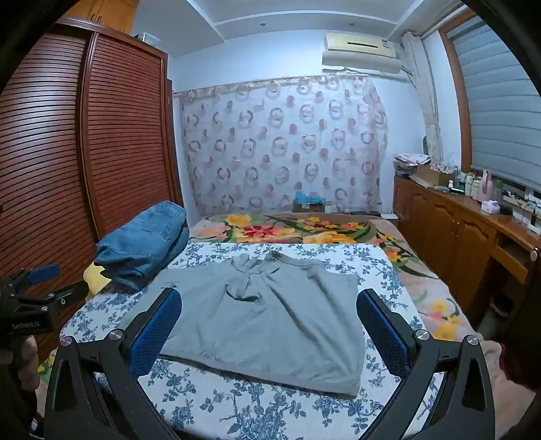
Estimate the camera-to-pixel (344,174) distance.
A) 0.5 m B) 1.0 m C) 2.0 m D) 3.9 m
C) 2.0 m
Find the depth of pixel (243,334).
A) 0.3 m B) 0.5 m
A) 0.3 m
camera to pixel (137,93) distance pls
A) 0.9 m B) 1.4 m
A) 0.9 m
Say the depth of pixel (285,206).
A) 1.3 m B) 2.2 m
B) 2.2 m
